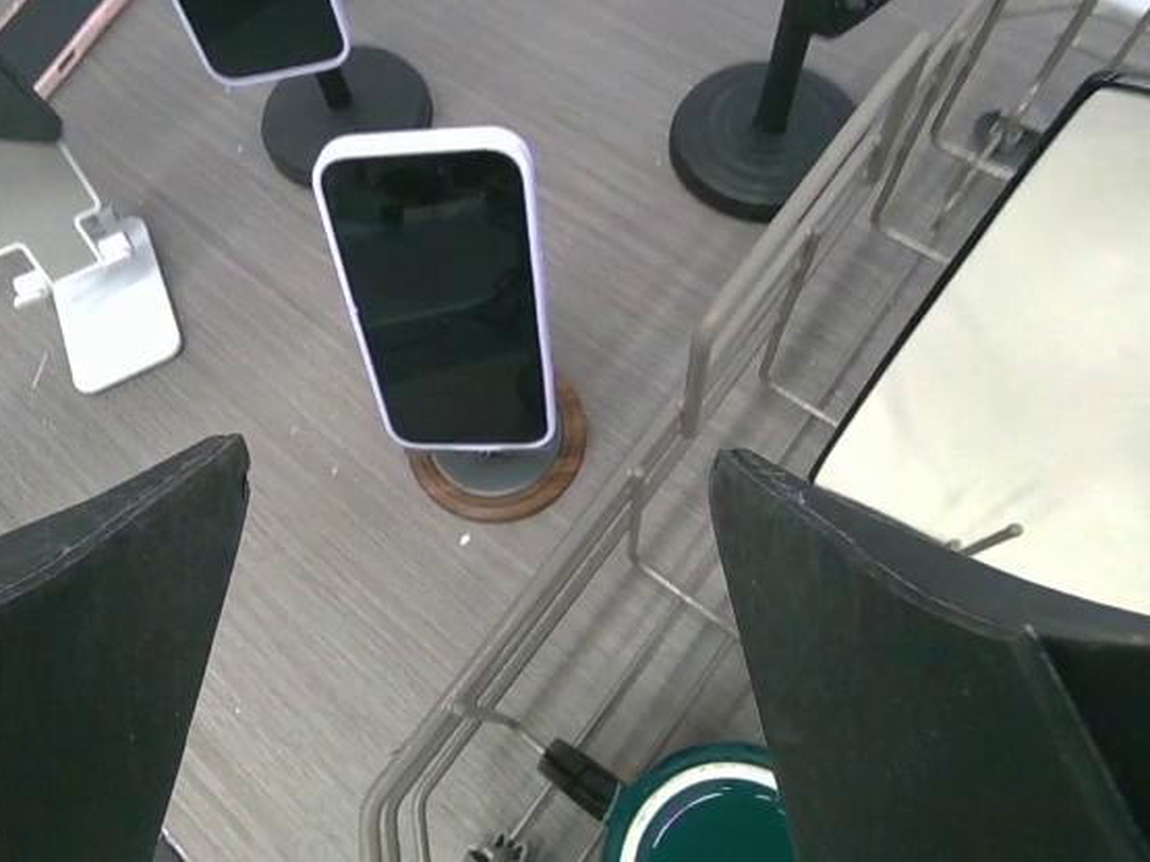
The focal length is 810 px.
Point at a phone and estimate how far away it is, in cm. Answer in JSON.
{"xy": [429, 210], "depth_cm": 27.6}
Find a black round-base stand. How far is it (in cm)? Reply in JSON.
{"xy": [378, 94], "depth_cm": 51.7}
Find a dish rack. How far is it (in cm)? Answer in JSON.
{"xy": [618, 628], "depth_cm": 37.9}
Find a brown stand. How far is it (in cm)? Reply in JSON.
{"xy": [502, 500], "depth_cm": 40.3}
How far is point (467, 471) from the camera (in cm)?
40.9
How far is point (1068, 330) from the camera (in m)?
0.233
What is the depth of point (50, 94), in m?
0.578
